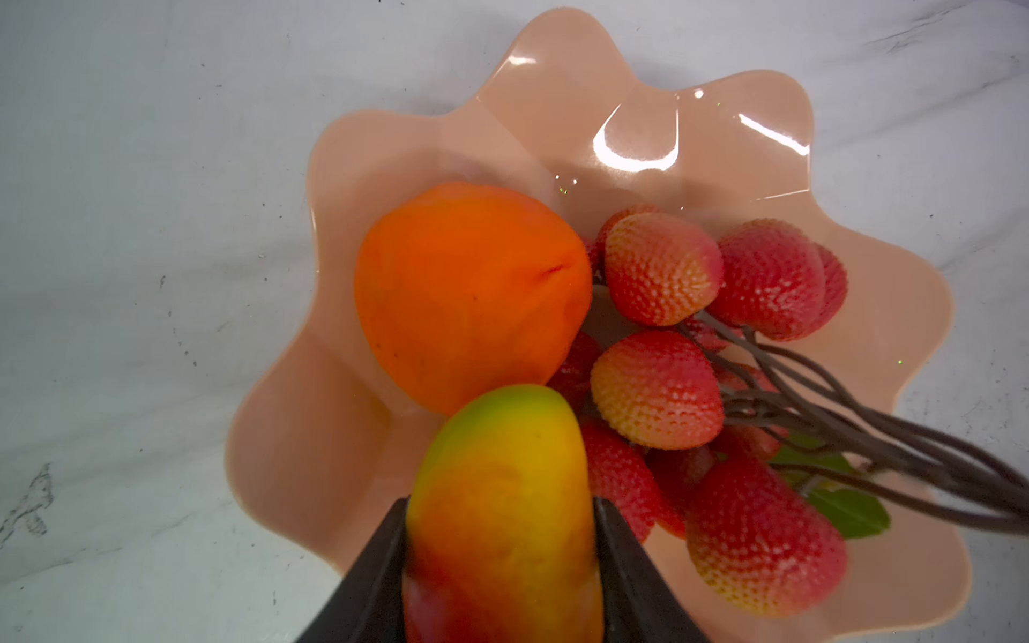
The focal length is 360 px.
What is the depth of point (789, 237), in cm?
12.1
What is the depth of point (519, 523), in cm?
7.0
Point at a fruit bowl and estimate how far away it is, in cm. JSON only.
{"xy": [566, 132], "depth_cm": 16.3}
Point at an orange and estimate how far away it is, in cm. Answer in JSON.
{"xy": [473, 275], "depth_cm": 9.8}
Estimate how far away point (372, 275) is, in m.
0.112
